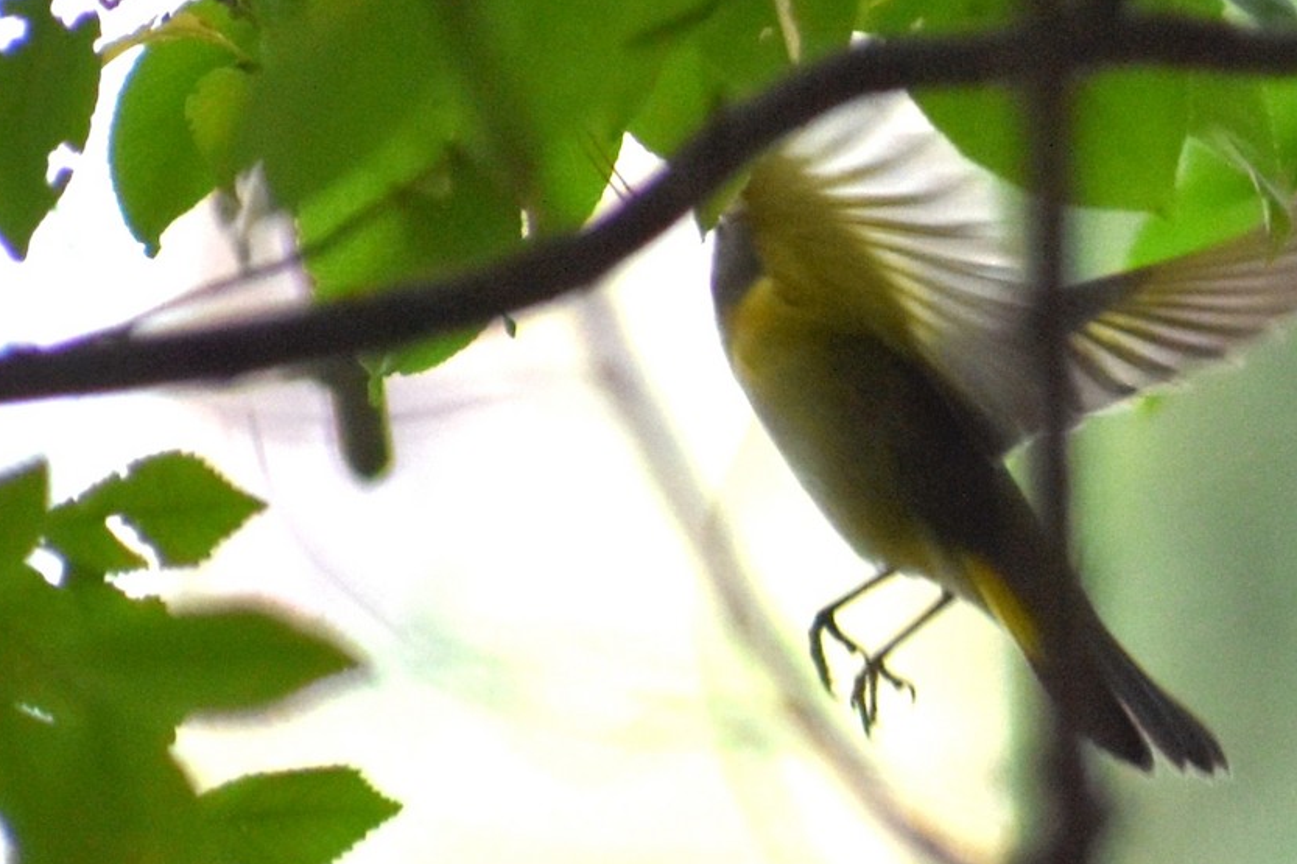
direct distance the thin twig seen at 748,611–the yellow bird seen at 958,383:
9.1 cm.
